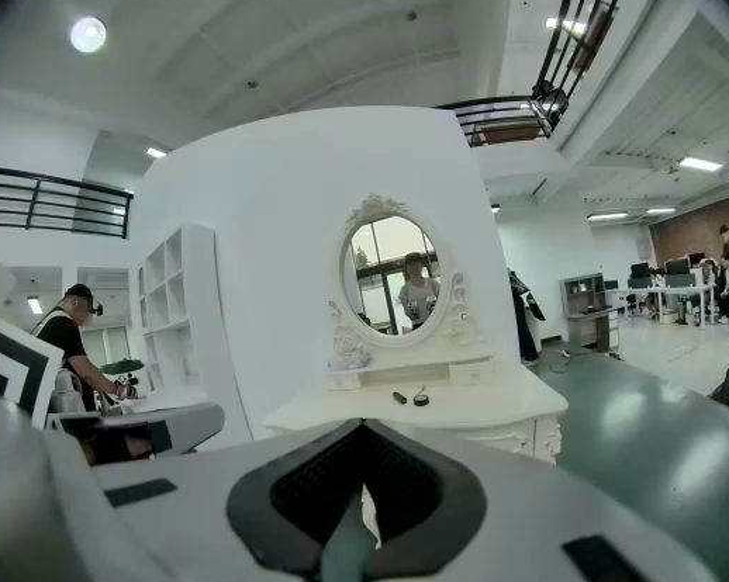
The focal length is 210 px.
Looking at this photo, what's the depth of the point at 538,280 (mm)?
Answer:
About 3034 mm
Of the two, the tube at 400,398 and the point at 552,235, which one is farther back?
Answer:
The point at 552,235
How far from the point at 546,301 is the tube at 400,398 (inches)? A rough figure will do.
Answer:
About 149 in
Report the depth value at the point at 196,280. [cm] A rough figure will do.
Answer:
About 115 cm
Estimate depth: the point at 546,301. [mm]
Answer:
About 2970 mm
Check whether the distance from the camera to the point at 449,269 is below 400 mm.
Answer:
No
